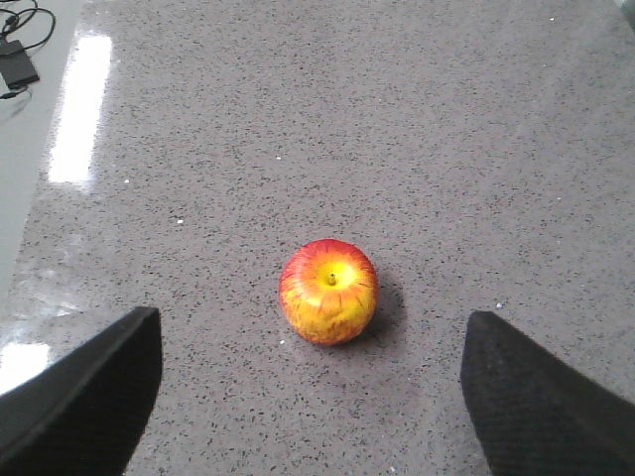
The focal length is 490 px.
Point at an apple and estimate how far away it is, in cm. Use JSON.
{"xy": [329, 291], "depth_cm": 33.6}
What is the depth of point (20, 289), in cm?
39.4
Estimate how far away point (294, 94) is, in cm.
52.1
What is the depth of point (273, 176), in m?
0.464
